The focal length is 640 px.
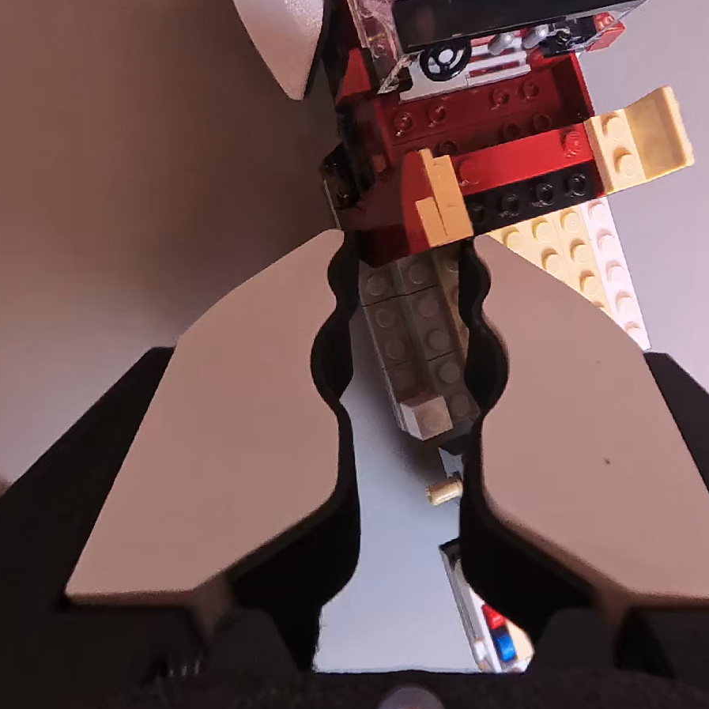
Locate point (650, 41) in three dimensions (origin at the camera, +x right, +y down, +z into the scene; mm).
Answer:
(78, -82, 153)

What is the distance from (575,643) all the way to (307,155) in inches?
6.36

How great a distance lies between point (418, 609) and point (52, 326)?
0.522 feet

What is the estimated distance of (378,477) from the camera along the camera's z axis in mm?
209

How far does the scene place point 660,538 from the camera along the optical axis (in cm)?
6.8

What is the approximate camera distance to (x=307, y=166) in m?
0.192

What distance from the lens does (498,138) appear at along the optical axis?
132 millimetres

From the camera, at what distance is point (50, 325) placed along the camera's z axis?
0.238m

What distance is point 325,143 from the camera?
189 mm

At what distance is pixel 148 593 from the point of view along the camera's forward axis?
0.068m

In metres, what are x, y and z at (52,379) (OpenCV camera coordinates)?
(-0.107, 0.007, 0.243)

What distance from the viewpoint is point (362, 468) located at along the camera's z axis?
210 mm

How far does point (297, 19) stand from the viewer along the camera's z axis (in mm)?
119

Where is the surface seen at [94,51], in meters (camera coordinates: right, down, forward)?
(-0.085, -0.100, 0.207)
